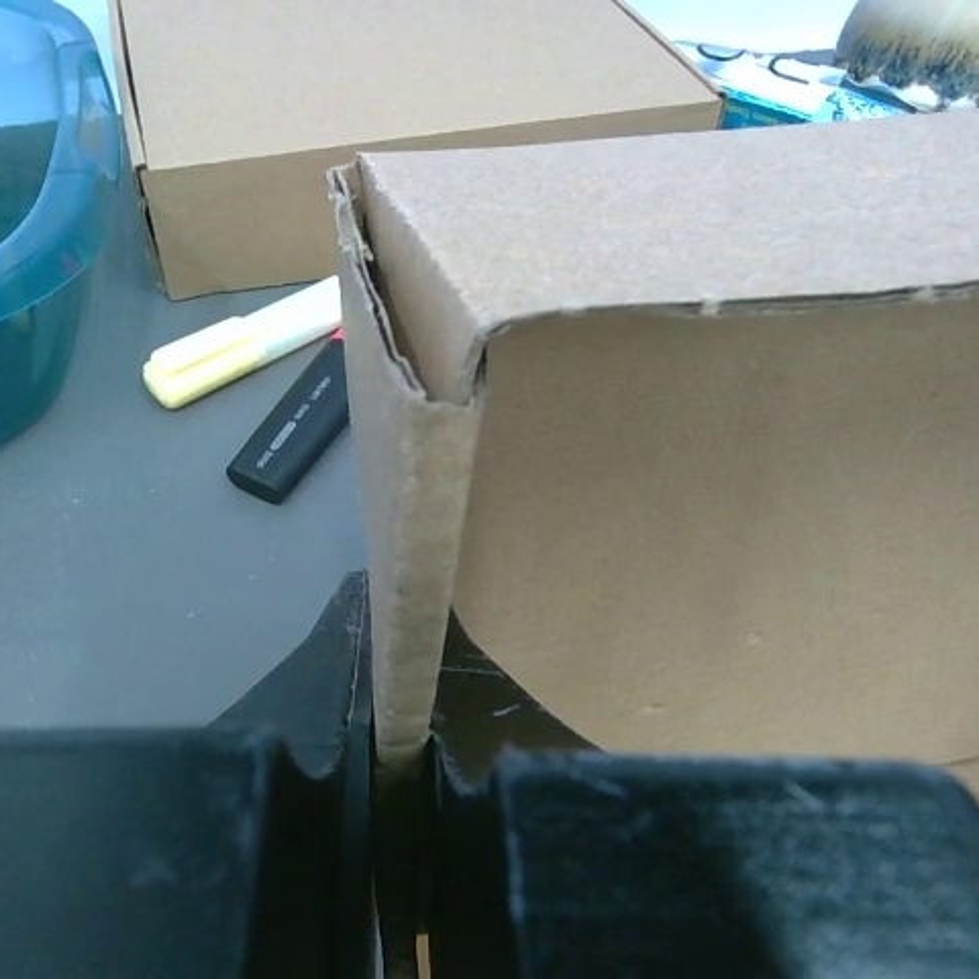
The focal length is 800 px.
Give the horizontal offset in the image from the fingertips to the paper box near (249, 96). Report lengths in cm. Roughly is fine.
Should be 6 cm left.
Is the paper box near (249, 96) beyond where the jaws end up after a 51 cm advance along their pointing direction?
Nope
